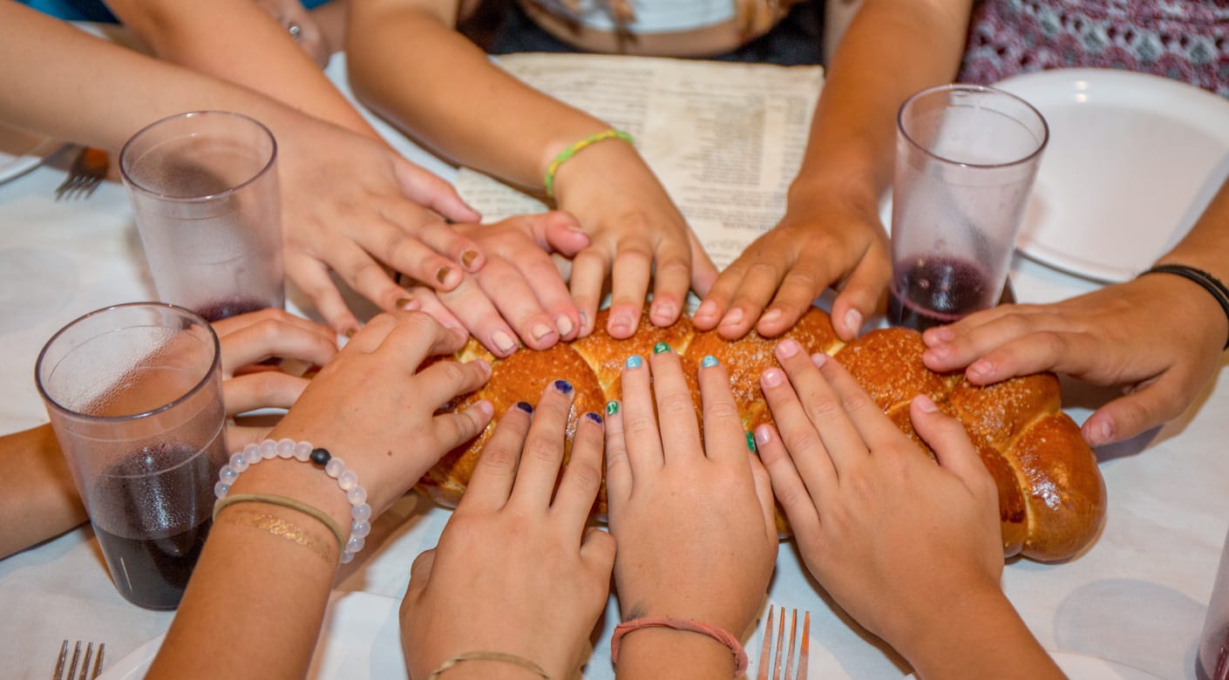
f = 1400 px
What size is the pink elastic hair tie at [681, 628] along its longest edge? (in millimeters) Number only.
58
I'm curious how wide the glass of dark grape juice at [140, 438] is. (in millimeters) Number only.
73
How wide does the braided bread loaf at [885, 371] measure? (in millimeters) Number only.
107
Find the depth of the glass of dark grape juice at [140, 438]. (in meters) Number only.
0.591
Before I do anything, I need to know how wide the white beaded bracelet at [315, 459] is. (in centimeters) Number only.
6.5
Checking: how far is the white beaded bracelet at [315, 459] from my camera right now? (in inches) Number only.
24.3
